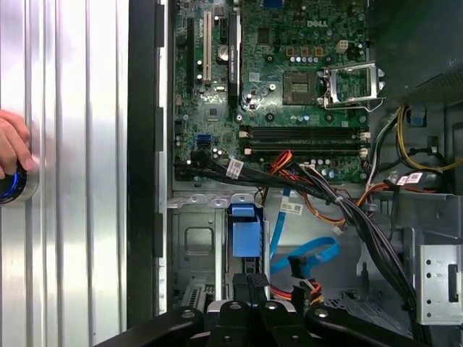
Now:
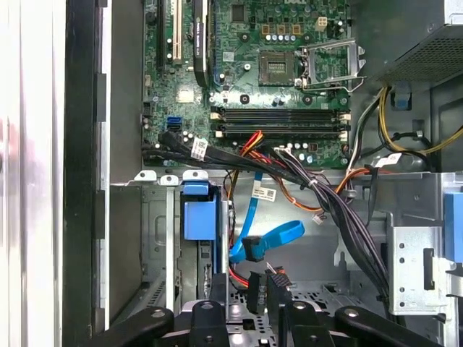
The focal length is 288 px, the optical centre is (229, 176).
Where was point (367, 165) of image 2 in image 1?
[386, 181]
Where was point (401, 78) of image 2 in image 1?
[418, 100]
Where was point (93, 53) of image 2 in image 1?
[153, 89]
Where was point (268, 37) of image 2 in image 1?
[292, 59]
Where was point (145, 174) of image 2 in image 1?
[197, 198]
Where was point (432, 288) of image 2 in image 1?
[456, 300]
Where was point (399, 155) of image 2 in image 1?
[420, 174]
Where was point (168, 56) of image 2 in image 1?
[198, 76]
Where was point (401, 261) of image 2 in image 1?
[428, 276]
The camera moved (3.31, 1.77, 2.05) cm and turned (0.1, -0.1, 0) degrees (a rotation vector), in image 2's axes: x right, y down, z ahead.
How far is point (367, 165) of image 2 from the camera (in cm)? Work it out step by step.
In image 1: (386, 181)
Lens distortion: small
Corrected for the turn = (386, 181) rotated by (-0.1, 0.1, 0) degrees = (387, 182)
Disparity in x = 387 − 367 = 20 px
Pixels from centre = 387 − 229 = 158 px
Depth = (focal length × move right − pixels from centre × move ahead) ÷ disparity = (288 × 3.31 − 158 × 2.05) ÷ 20 = (953.28 − 323.9) ÷ 20 = 629.38 ÷ 20 = 31.5 cm
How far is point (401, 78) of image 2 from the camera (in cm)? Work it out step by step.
In image 1: (418, 100)
Lens distortion: small
Corrected for the turn = (418, 100) rotated by (-0.1, 0.1, 0) degrees = (419, 100)
Disparity in y = 100 − 78 = 22 px
Pixels from centre = 100 − 176 = -76 px
Depth = (focal length × move down − pixels from centre × move ahead) ÷ disparity = (288 × 1.77 − (-76) × 2.05) ÷ 22 = (509.76 − (-155.8)) ÷ 22 = 665.56 ÷ 22 = 30.3 cm
